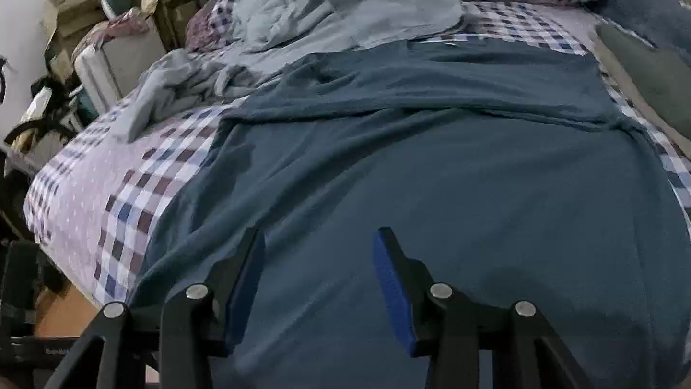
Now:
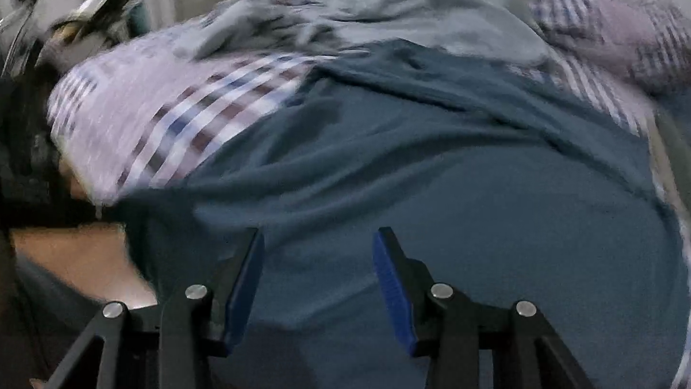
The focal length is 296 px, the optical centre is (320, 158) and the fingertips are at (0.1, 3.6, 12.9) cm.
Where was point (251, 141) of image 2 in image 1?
[178, 212]
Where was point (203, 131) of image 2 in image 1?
[145, 210]
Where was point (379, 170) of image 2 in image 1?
[292, 203]
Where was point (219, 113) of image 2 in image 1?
[154, 189]
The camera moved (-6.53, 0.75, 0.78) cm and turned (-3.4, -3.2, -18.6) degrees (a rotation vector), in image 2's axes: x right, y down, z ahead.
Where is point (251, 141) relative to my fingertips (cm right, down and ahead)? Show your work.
In image 1: (178, 212)
Lens distortion: too large to triangulate
Estimated depth ≈ 25.7 cm
Right of the camera = (x − centre x) × depth ÷ focal length = (251 − 320) × 25.7 ÷ 296 = -6.0 cm
Down from the camera = (y − centre y) × depth ÷ focal length = (141 − 158) × 25.7 ÷ 296 = -1.5 cm
Offset = (right, down, depth) − fingertips = (-6.0, -1.5, 25.7) − (0.1, 3.6, 12.9) = (-6.1, -5.1, 12.8) cm
Between the fingers? no
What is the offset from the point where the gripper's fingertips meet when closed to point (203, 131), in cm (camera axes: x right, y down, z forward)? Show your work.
In image 1: (145, 210)
Lens distortion: too large to triangulate
Estimated depth ≈ 29.0 cm
Right of the camera ≈ -12.1 cm
Down from the camera ≈ -2.7 cm
Offset = (right, down, depth) − fingertips = (-12.1, -2.7, 29.0) − (0.1, 3.6, 12.9) = (-12.2, -6.3, 16.1) cm
Between the fingers? no
